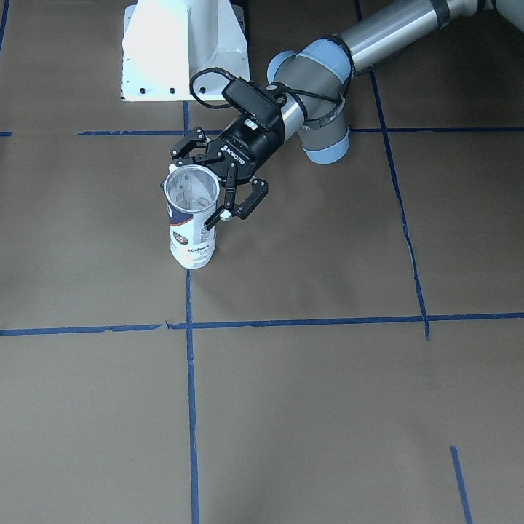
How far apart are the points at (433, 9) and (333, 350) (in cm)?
58.5
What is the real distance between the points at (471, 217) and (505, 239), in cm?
7.0
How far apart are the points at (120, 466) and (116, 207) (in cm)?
44.3
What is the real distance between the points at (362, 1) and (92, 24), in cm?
62.5
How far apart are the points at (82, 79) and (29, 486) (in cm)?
77.2
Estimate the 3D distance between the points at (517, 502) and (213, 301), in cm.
54.8
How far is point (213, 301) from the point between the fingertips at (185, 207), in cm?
20.0
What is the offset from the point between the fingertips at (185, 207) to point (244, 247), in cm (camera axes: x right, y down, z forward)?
9.3, 4.9, 18.2
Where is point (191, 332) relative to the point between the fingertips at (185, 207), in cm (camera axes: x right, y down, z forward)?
0.2, 19.3, 11.3
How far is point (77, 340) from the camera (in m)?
0.816
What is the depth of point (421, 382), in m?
0.813
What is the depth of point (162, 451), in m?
0.752
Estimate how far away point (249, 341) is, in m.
0.826
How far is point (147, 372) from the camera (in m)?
0.801
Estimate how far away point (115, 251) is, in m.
0.885
